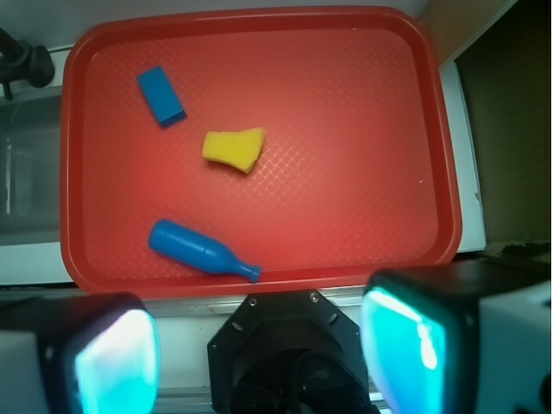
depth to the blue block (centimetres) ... 28.9
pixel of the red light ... no red light in this image
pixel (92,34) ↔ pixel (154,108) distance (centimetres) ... 11.6
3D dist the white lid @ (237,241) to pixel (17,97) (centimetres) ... not in the image
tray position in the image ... (258,22)
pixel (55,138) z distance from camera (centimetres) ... 30.9
